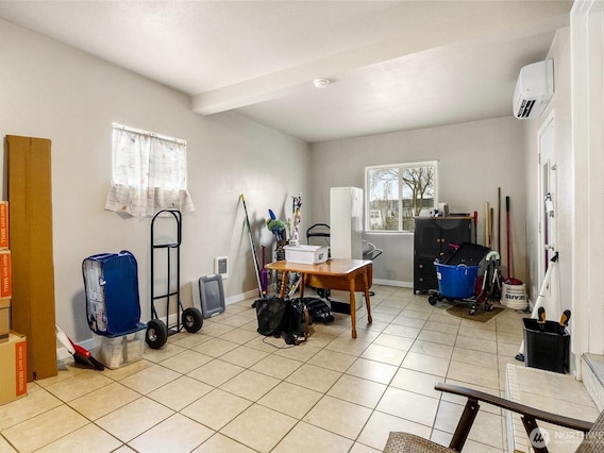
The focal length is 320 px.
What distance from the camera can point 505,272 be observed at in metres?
5.17

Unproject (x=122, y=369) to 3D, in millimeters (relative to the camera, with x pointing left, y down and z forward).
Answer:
(1533, 1221, 2655)

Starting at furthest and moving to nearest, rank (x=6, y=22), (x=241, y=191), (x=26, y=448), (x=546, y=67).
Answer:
(x=241, y=191) > (x=546, y=67) > (x=6, y=22) > (x=26, y=448)

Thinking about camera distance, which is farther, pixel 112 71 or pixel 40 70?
pixel 112 71

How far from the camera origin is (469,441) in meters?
1.85

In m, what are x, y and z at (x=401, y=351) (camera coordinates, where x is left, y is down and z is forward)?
(-0.94, 1.19, 3.10)

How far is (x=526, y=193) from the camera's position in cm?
494

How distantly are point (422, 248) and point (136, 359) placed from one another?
171 inches

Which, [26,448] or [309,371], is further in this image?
[309,371]

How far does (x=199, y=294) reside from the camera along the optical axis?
13.6 feet

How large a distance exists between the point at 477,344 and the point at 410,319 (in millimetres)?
878

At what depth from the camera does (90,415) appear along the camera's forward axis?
2002 millimetres

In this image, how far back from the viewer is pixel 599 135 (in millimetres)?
2016

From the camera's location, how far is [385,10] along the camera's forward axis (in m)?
2.47

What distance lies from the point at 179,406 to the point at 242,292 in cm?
283

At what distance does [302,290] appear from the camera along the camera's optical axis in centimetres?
404

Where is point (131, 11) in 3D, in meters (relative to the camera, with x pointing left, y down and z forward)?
(1.29, -1.62, 2.34)

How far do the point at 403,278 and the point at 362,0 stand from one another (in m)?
4.71

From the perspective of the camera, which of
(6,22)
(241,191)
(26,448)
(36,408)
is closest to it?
(26,448)

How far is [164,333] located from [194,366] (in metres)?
0.54

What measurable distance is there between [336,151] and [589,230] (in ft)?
16.1

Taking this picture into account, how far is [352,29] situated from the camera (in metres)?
2.71
